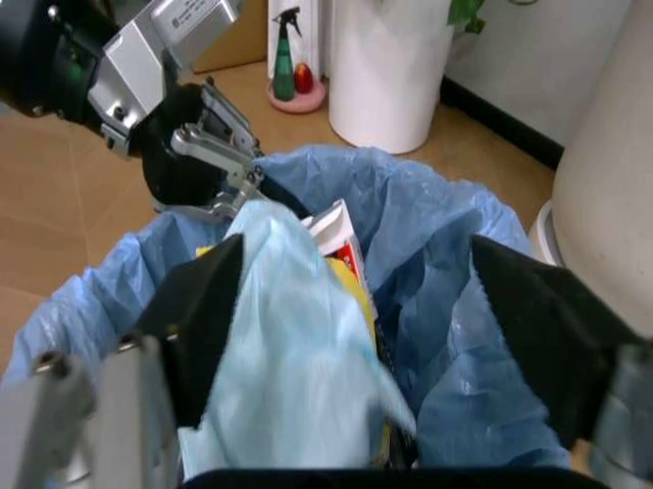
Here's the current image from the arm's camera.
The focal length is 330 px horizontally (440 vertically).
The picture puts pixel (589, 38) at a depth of 91 centimetres.
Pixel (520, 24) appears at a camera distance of 104 centimetres.
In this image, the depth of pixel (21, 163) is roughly 91 centimetres.
